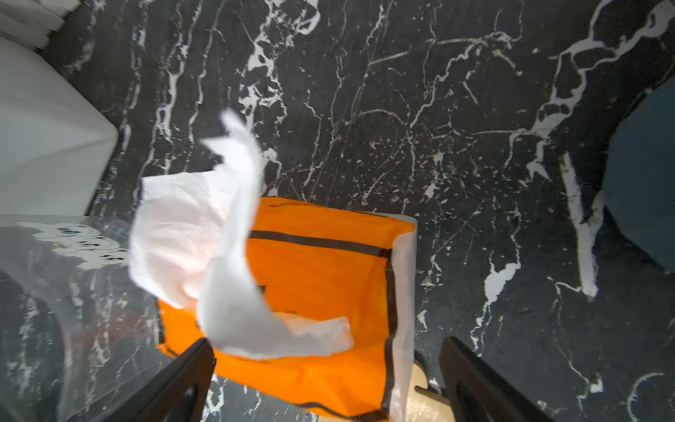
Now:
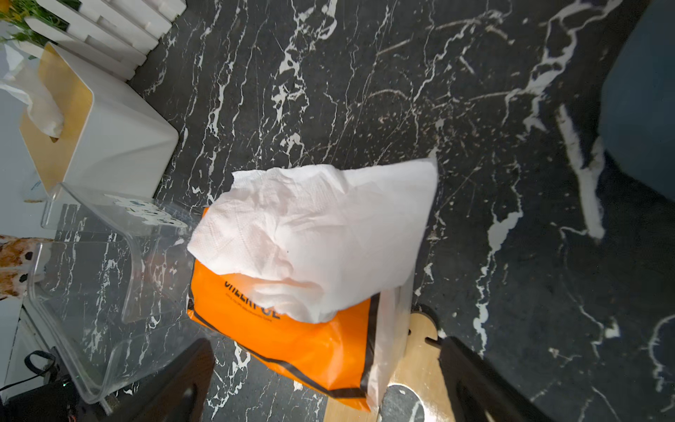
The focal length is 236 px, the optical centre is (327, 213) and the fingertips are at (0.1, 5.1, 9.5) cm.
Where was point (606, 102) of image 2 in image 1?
[614, 159]
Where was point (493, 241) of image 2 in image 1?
[489, 292]
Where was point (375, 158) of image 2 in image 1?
[365, 188]
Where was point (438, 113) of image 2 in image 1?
[437, 144]
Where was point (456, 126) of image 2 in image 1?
[457, 162]
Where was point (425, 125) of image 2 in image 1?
[423, 157]
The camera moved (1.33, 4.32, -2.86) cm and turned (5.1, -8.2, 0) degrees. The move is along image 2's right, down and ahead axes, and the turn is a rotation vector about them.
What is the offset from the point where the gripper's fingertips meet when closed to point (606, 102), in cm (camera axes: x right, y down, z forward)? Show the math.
In image 1: (614, 159)
Lens distortion: small
With the camera's turn undone = (614, 159) rotated by (-5.1, 8.2, 0) degrees = (709, 171)
Shift in x = 709 - 606 = 103 px
Pixels from centre = 709 - 327 = 382 px
Depth = (focal length × move right - pixels from centre × move ahead) / shift = (236 × 1.33 - 382 × (-2.86)) / 103 = (313.88 - (-1092.52)) / 103 = 1406.4 / 103 = 13.7 cm
Right of the camera ≈ 16.2 cm
Down from the camera ≈ -6.0 cm
From the fingertips = (right, down, depth) - fingertips = (16.2, -6.0, 13.7) - (0.1, 5.1, 9.5) = (16.1, -11.1, 4.2) cm
Between the fingers? no
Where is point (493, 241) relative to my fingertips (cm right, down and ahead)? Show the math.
In image 1: (489, 292)
Lens distortion: small
With the camera's turn undone = (489, 292) rotated by (-5.1, 8.2, 0) degrees = (552, 328)
Shift in y = 328 - 241 = 87 px
Pixels from centre = 328 - 213 = 115 px
Depth = (focal length × move down - pixels from centre × move ahead) / shift = (236 × 4.32 - 115 × (-2.86)) / 87 = (1019.52 - (-328.9)) / 87 = 1348.42 / 87 = 15.5 cm
Right of the camera = (x - centre x) × depth / focal length = (493 - 327) × 15.5 / 236 = 10.9 cm
Down from the camera = (y - centre y) × depth / focal length = (241 - 213) × 15.5 / 236 = 1.8 cm
From the fingertips = (right, down, depth) - fingertips = (10.9, 1.8, 15.5) - (0.1, 5.1, 9.5) = (10.8, -3.3, 6.0) cm
Between the fingers? no
